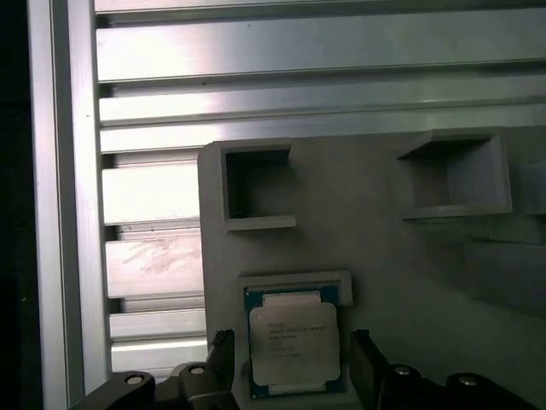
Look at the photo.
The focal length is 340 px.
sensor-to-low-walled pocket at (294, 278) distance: 170 mm
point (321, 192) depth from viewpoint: 182 mm
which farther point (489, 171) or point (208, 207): point (208, 207)
